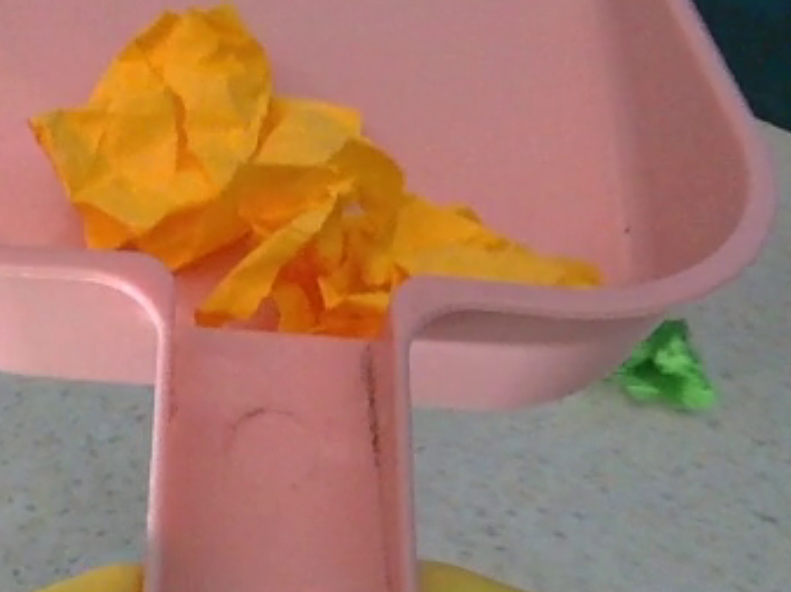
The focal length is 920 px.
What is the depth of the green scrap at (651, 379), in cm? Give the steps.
Real size ≈ 3.5 cm
Edge pixels: (623, 392), (698, 360)
Size in pixels = √((698 − 623)² + (392 − 360)²) = 82 px
Distance = focal length × real size / size in pixels = 920 × 3.5 / 82 = 39.3 cm
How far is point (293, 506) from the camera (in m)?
0.088
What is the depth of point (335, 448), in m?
0.092
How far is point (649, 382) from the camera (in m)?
0.407
